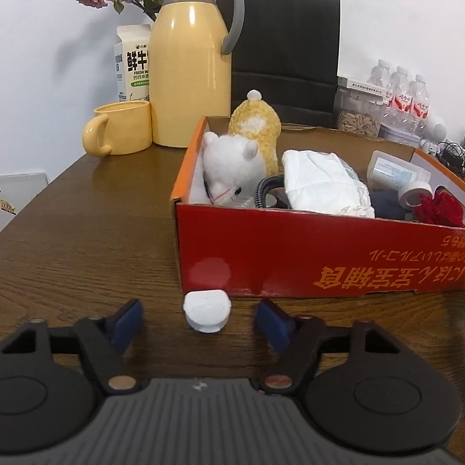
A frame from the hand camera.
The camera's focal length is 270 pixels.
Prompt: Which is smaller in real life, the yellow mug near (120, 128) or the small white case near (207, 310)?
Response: The small white case.

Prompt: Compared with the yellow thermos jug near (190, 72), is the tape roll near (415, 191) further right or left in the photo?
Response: Right.

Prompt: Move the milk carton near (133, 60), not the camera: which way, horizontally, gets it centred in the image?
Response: Right.

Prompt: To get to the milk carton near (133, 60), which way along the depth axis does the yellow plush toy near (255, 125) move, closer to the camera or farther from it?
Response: Farther.

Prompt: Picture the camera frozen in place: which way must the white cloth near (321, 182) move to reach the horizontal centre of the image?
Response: Left.

